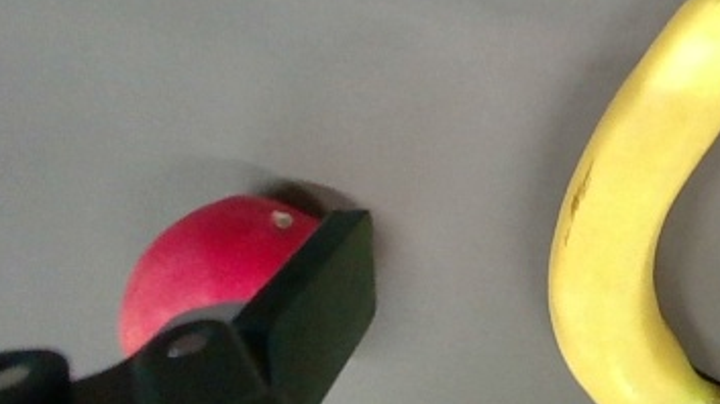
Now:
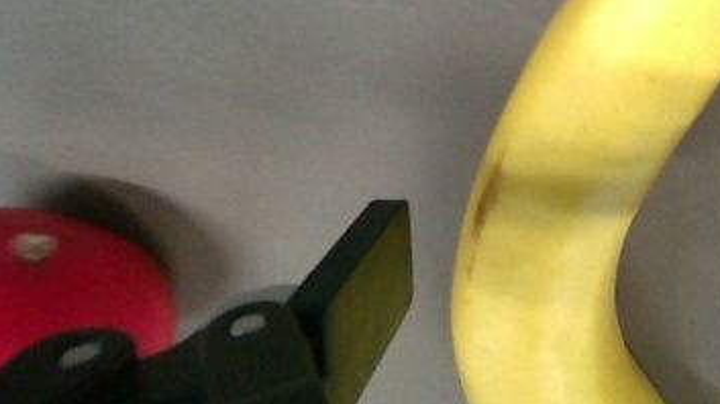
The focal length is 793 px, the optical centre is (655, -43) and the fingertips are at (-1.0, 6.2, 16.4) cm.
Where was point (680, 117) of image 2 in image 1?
[700, 144]
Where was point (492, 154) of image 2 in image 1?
[583, 167]
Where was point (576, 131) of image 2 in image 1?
[637, 152]
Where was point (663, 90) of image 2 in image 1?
[691, 128]
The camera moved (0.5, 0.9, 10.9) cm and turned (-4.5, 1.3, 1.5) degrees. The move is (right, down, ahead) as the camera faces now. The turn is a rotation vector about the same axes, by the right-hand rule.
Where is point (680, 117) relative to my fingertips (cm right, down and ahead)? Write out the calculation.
Match in image 1: (700, 144)
Lens distortion: small
Without the rotation = (700, 144) rotated by (4.5, -1.3, -1.5) degrees = (685, 78)
Parallax in y = 78 − 117 = -39 px
Pixels from centre = 78 − (-43) = 121 px
Depth = (focal length × move down − pixels from centre × move ahead) / parallax = (793 × 0.9 − 121 × 10.9) / (-39) = (713.7 − 1318.9) / (-39) = -605.2 / (-39) = 15.5 cm
Right of the camera = (x − centre x) × depth / focal length = (680 − 655) × 15.5 / 793 = 0.5 cm
Down from the camera = (y − centre y) × depth / focal length = (117 − (-43)) × 15.5 / 793 = 3.1 cm
Offset = (right, down, depth) − fingertips = (0.5, 3.1, 15.5) − (-1.0, 6.2, 16.4) = (1.5, -3.1, -0.9) cm
Would closing now pinch that exact spot? no
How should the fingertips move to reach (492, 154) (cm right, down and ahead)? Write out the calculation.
Match in image 1: (583, 167)
Lens distortion: small
Without the rotation = (583, 167) rotated by (4.5, -1.3, -1.5) degrees = (571, 104)
Parallax in x = 571 − 492 = 79 px
Pixels from centre = 571 − 655 = -84 px
Depth = (focal length × move right − pixels from centre × move ahead) / parallax = (793 × 0.5 − (-84) × 10.9) / 79 = (396.5 − (-915.6)) / 79 = 1312.1 / 79 = 16.6 cm
Right of the camera = (x − centre x) × depth / focal length = (492 − 655) × 16.6 / 793 = -3.4 cm
Down from the camera = (y − centre y) × depth / focal length = (154 − (-43)) × 16.6 / 793 = 4.1 cm
Offset = (right, down, depth) − fingertips = (-3.4, 4.1, 16.6) − (-1.0, 6.2, 16.4) = (-2.4, -2.1, 0.2) cm
Would closing now pinch that exact spot? no
